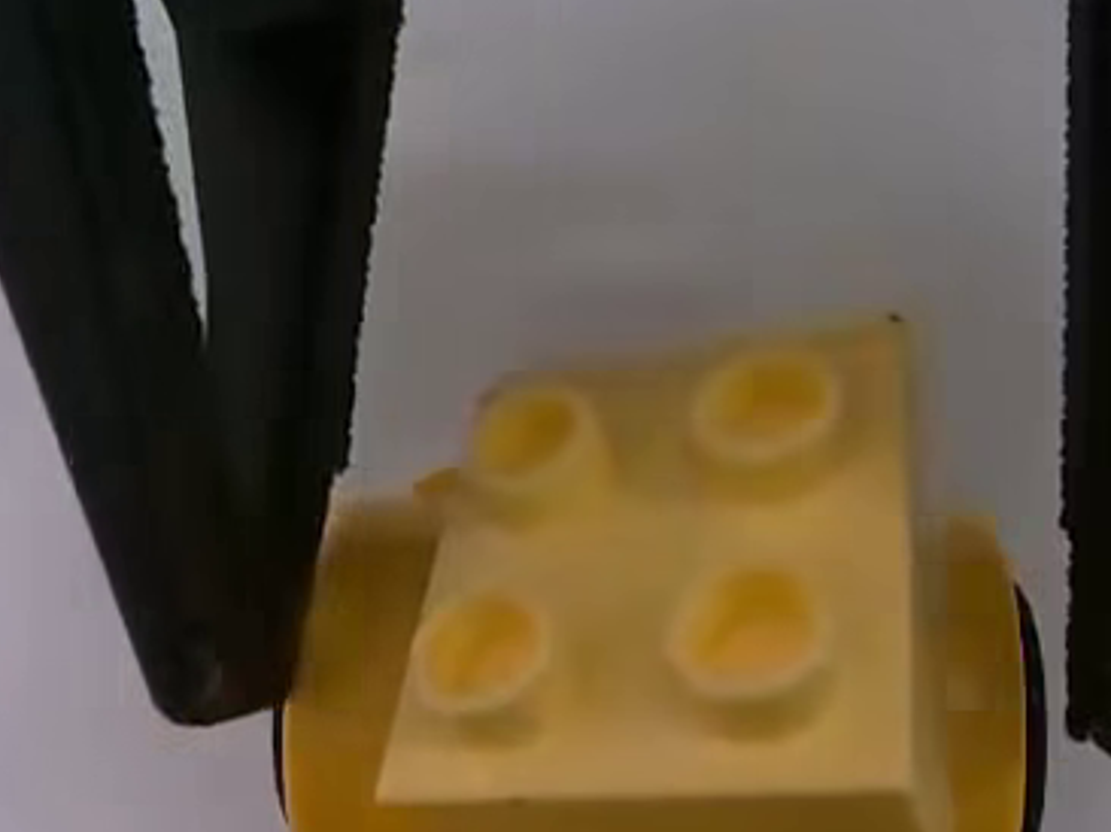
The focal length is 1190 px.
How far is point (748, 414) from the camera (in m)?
0.082
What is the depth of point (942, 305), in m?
0.149
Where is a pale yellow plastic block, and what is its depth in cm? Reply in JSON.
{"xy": [626, 617], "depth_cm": 7.5}
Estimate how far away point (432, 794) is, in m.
0.073
